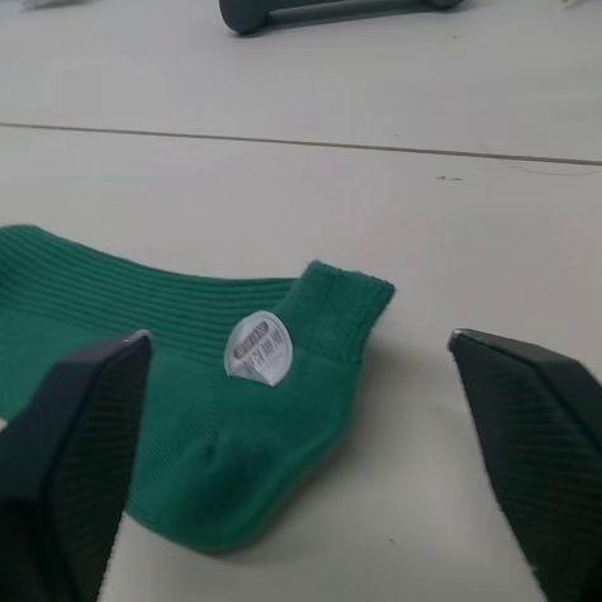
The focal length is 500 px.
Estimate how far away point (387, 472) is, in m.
0.120
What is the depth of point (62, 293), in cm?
18.5
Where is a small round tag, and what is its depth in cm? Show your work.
Location: (255, 347)
Edge pixels: (252, 379), (270, 311)
Size in the image = √((270 - 252)² + (379 - 311)²) = 70 px
Actual size ≈ 2.0 cm
Distance from the camera = focal length × actual size / size in the image = 500 × 2.0 / 70 = 14.3 cm
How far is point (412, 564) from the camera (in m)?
0.106
